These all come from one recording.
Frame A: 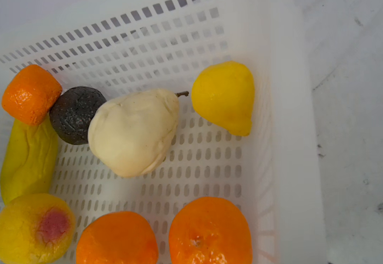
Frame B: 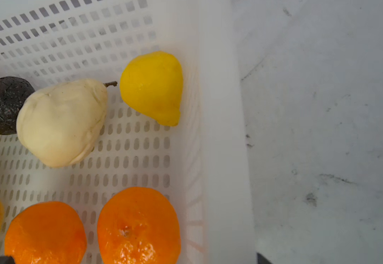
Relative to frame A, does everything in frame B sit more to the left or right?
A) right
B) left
B) left
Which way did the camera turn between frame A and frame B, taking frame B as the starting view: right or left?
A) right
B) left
B) left
